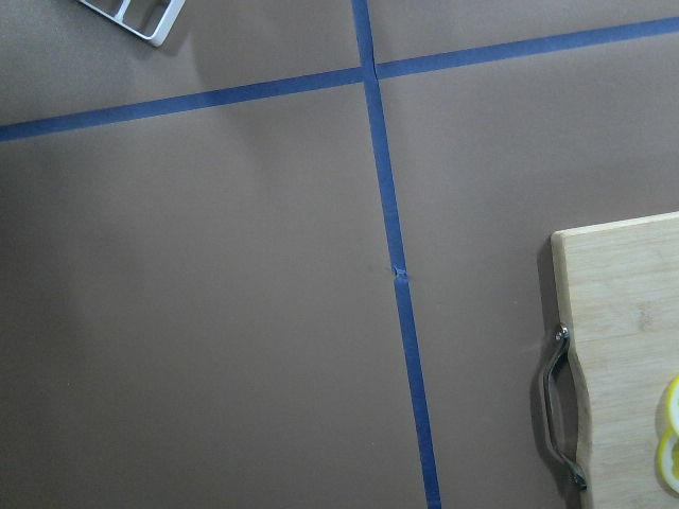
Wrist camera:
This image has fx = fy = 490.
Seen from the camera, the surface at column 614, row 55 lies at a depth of 32.5 cm.
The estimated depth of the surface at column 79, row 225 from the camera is 33.4 cm.
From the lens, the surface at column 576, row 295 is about 32.4 cm away.
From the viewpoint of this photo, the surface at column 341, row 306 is 34.0 cm away.
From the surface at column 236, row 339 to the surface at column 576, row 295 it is 23.1 cm.
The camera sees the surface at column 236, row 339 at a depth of 34.2 cm.
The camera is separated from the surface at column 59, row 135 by 32.9 cm.
